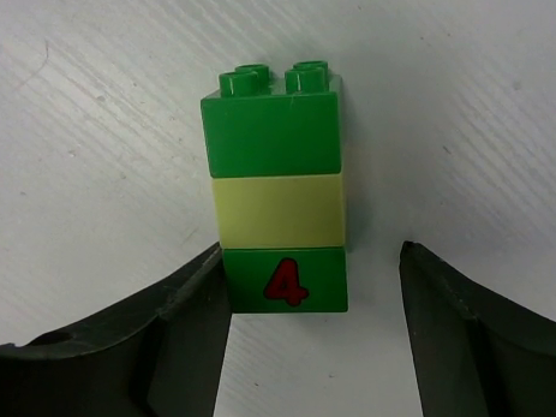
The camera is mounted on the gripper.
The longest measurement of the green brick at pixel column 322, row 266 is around 3.0 cm.
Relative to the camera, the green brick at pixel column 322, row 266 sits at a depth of 11.7 cm.
